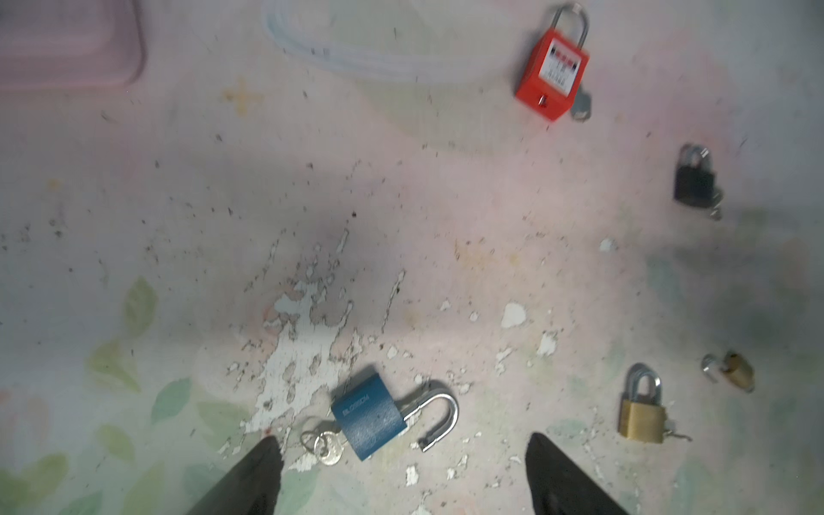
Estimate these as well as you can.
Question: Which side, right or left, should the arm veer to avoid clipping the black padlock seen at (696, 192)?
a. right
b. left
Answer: b

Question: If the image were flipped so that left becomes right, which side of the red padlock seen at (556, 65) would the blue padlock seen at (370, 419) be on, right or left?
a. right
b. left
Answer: a

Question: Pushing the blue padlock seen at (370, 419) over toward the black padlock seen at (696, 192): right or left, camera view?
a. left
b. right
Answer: b

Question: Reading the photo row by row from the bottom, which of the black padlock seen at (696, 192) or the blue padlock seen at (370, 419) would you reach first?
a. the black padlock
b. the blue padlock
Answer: b

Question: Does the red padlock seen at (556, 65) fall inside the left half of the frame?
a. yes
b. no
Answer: b

